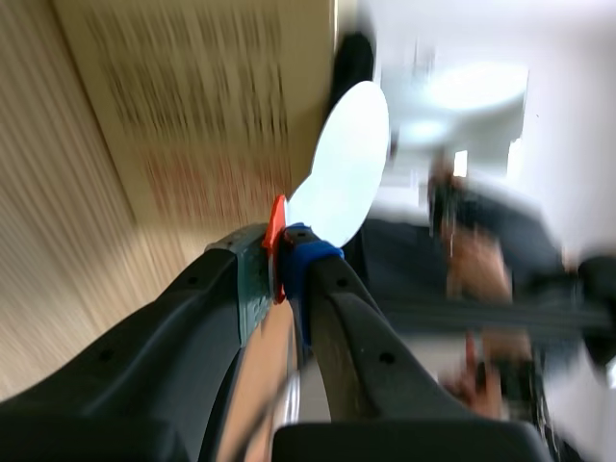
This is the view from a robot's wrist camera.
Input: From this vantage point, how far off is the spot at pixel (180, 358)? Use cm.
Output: 6.7 cm
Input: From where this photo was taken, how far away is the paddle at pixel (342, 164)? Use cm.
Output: 16.4 cm
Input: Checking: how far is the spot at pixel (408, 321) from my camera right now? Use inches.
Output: 31.2 in
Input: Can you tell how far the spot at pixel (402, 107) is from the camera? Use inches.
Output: 102.4 in
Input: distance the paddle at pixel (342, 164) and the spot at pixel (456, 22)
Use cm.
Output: 260.4 cm
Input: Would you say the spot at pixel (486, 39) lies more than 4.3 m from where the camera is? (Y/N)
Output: N
